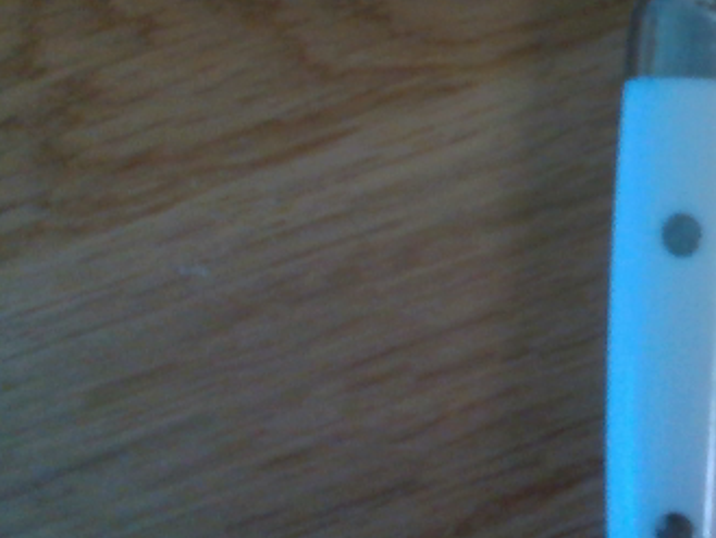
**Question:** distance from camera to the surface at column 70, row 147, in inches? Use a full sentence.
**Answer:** The surface at column 70, row 147 is at a depth of 7.0 in.

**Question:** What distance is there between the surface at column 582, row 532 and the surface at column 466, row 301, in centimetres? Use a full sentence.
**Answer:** The surface at column 582, row 532 and the surface at column 466, row 301 are 3.3 cm apart.

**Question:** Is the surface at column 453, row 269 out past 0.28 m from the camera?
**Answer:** no

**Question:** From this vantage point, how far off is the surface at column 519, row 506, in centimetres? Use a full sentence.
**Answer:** Measured from the camera, the surface at column 519, row 506 is 17.2 cm away.

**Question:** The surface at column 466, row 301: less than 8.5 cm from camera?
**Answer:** no

